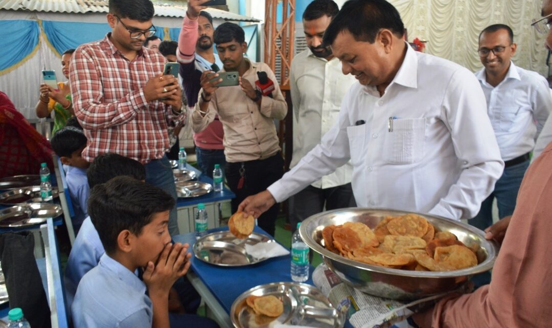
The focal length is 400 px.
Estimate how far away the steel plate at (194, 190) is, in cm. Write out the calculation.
Edges: (176, 190), (212, 188)
Real span ≈ 27.8 cm
Apparent span = √((212 − 176)² + (190 − 188)²) = 36 px
Distance from the camera = focal length × real span ÷ apparent span = 400 × 27.8 ÷ 36 = 308.9 cm
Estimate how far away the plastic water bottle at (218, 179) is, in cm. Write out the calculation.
Edges: (217, 163), (218, 191)
Real span ≈ 22.2 cm
Apparent span = √((218 − 217)² + (191 − 163)²) = 28 px
Distance from the camera = focal length × real span ÷ apparent span = 400 × 22.2 ÷ 28 = 317.1 cm
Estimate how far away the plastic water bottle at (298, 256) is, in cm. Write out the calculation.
Edges: (300, 222), (300, 282)
Real span ≈ 23.8 cm
Apparent span = 282 − 222 = 60 px
Distance from the camera = focal length × real span ÷ apparent span = 400 × 23.8 ÷ 60 = 158.7 cm
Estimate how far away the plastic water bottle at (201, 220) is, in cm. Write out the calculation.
Edges: (200, 203), (201, 236)
Real span ≈ 17.3 cm
Apparent span = √((201 − 200)² + (236 − 203)²) = 33 px
Distance from the camera = focal length × real span ÷ apparent span = 400 × 17.3 ÷ 33 = 209.7 cm
